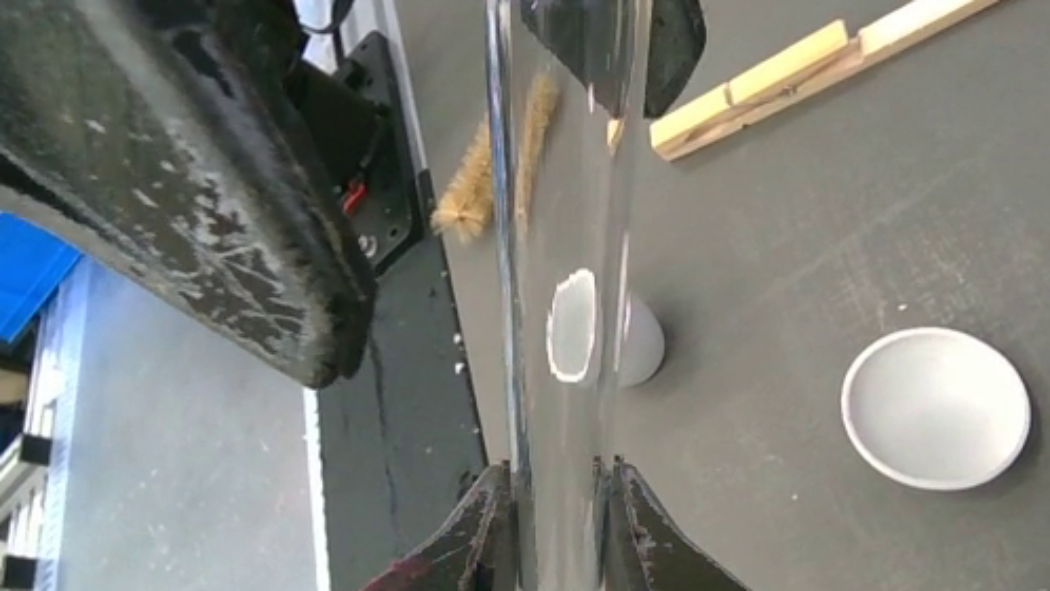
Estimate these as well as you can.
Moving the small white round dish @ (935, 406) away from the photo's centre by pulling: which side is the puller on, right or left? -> Right
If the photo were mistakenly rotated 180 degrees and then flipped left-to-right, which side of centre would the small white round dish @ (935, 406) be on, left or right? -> Right
